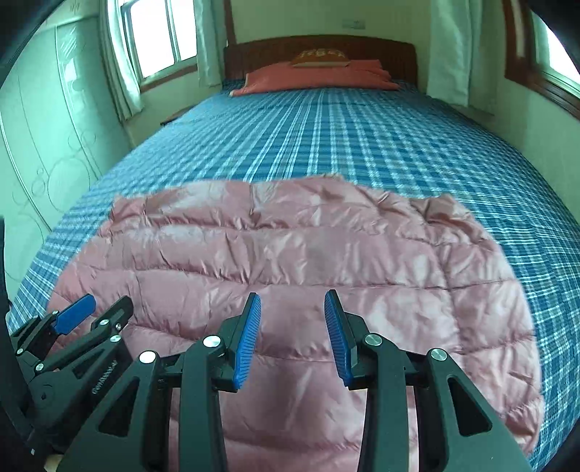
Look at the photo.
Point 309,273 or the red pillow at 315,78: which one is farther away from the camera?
The red pillow at 315,78.

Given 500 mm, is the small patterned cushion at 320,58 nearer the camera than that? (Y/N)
N.

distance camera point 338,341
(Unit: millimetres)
83 mm.

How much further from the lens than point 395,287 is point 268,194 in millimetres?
83 mm.

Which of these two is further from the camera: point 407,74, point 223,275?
Point 407,74.

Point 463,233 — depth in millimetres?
199 mm.

